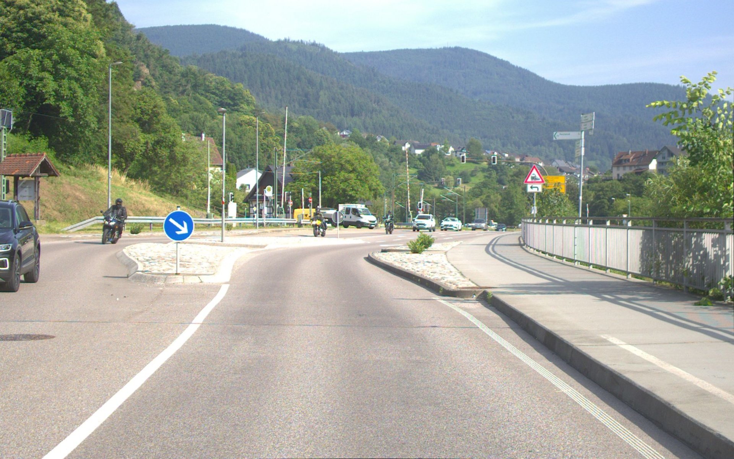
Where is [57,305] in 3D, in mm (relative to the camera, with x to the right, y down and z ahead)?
(-4476, 1161, 19118)

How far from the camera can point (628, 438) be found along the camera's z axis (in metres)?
8.65

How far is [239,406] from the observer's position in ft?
32.4

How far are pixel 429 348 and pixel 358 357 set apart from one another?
1326 millimetres

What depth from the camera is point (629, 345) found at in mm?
13113

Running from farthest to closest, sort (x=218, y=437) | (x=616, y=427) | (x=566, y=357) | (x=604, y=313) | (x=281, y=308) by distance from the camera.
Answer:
1. (x=281, y=308)
2. (x=604, y=313)
3. (x=566, y=357)
4. (x=616, y=427)
5. (x=218, y=437)

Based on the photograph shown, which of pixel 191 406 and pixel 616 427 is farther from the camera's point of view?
pixel 191 406

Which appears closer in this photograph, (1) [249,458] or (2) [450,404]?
(1) [249,458]

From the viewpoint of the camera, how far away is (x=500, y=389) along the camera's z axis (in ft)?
36.4

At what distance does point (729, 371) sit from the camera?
10963 mm

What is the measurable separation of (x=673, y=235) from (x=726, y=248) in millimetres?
3542

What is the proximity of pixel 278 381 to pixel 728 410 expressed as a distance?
4.07 metres

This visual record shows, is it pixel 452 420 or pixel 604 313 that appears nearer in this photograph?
pixel 452 420

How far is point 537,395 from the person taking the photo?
10.7m

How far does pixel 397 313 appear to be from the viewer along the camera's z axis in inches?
744

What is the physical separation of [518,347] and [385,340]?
5.07 ft

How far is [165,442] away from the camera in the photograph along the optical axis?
8.35 m

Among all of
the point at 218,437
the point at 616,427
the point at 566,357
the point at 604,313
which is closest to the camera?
the point at 218,437

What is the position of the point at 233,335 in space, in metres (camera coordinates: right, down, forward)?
(-1.53, 1.28, 15.30)

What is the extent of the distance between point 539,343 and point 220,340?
145 inches

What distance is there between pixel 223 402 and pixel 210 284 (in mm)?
14260

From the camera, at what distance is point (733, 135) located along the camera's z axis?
1964 cm

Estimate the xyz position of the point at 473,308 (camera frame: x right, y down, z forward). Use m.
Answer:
(1.67, 1.27, 20.05)
